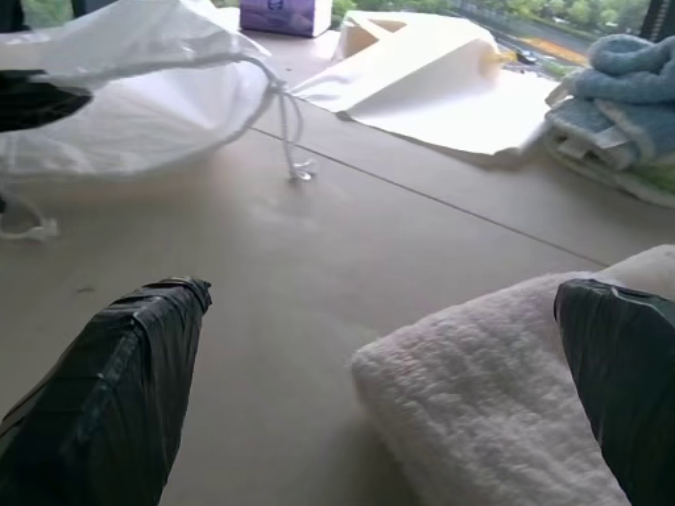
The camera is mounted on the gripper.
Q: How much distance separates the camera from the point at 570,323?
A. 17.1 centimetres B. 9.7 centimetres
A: B
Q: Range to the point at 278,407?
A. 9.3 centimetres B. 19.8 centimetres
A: B
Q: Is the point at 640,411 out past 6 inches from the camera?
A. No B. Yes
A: A
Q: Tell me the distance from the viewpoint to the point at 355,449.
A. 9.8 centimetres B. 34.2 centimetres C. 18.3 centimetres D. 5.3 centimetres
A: C
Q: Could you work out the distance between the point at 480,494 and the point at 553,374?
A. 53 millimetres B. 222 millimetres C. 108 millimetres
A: A
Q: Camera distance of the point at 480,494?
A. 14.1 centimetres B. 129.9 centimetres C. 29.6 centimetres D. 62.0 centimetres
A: A
